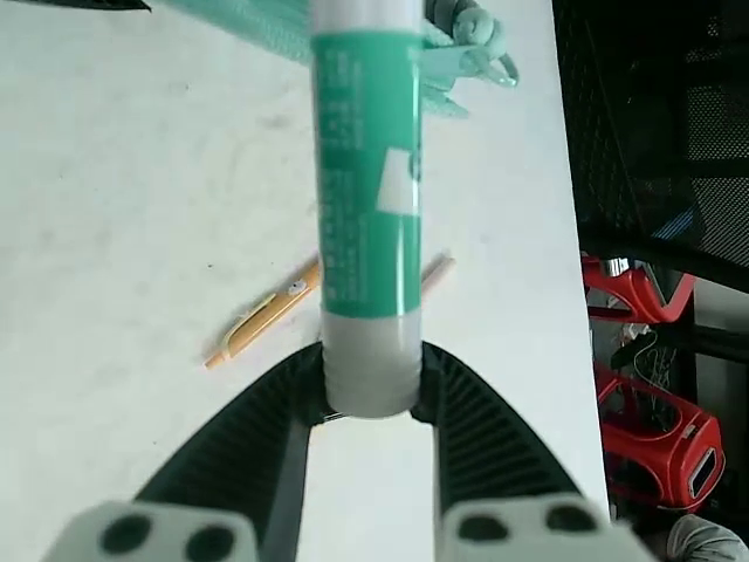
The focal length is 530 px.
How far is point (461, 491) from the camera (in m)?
0.084
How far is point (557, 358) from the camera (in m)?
0.556
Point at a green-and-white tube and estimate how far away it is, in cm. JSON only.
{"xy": [365, 40], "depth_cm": 9.7}
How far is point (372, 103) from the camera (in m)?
0.099
